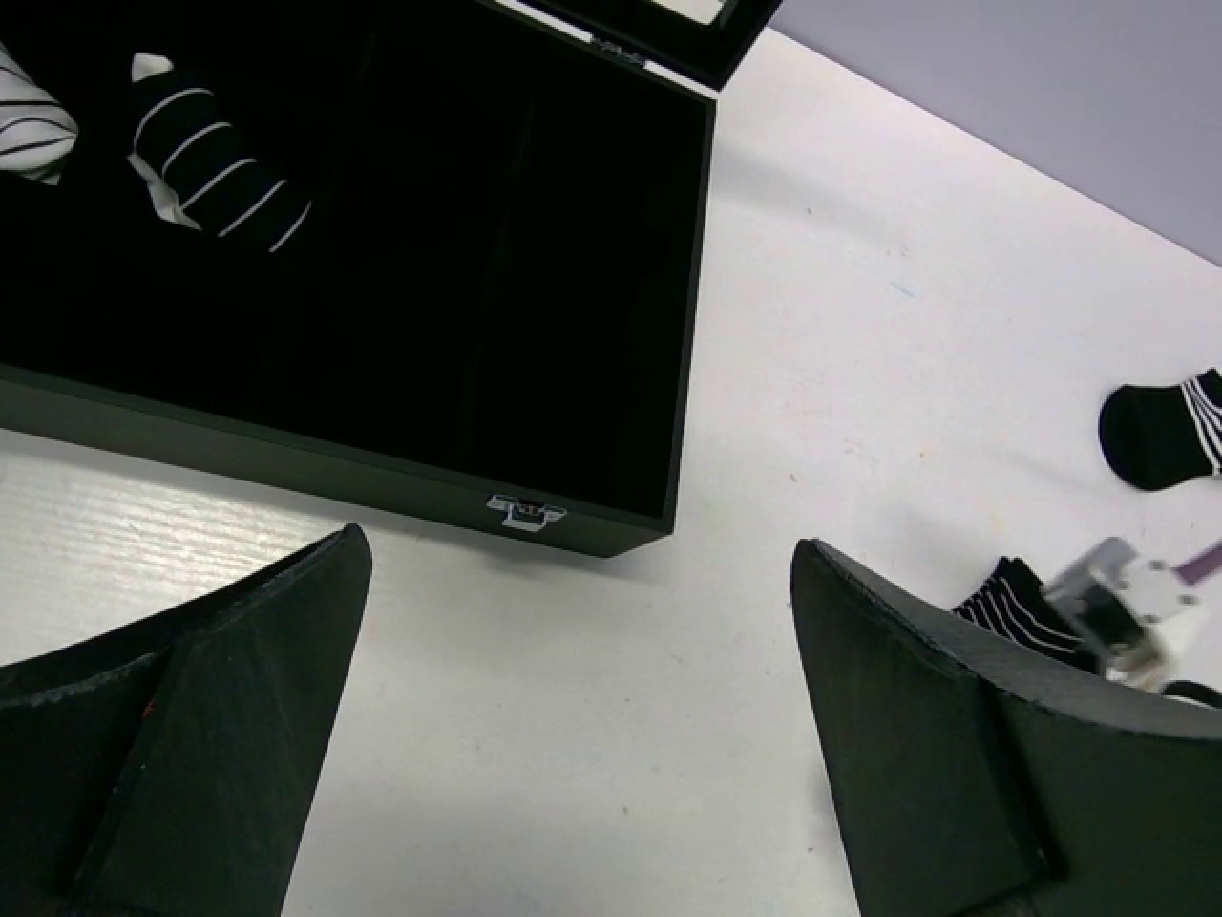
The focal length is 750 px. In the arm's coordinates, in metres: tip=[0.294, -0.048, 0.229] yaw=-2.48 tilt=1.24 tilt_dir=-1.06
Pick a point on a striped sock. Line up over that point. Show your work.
Striped sock: at (35, 125)
Spot straight below the gripper: (406, 642)
Error right in the image ≈ -0.170 m
Error up in the image ≈ 0.183 m
Image right, in the arm's axes = (cos(yaw), sin(yaw)) = (cos(-2.48), sin(-2.48)) = (-0.789, -0.614)
Image up, in the arm's axes = (-sin(yaw), cos(yaw)) = (0.614, -0.789)
Move = error right × image right + error up × image up = -0.170 × (-0.789, -0.614) + 0.183 × (0.614, -0.789) = (0.246, -0.040) m
New position = tip + move = (0.294, -0.048) + (0.246, -0.040) = (0.540, -0.088) m
Distance to move = √(0.246² + (-0.040)²) = 0.249 m
Lined up already (within 0.02 m)? 0.249 ≥ 0.02, so no
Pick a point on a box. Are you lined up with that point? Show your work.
Box: at (464, 354)
Spot straight below the gripper: (406, 642)
Error right in the image ≈ 0.011 m
Error up in the image ≈ 0.137 m
Image right, in the arm's axes = (cos(yaw), sin(yaw)) = (cos(-2.48), sin(-2.48)) = (-0.789, -0.614)
Image up, in the arm's axes = (-sin(yaw), cos(yaw)) = (0.614, -0.789)
Move = error right × image right + error up × image up = 0.011 × (-0.789, -0.614) + 0.137 × (0.614, -0.789) = (0.075, -0.115) m
New position = tip + move = (0.294, -0.048) + (0.075, -0.115) = (0.369, -0.163) m
Distance to move = √(0.075² + (-0.115)²) = 0.137 m
Lined up (within 0.02 m)? 0.137 ≥ 0.02, so no
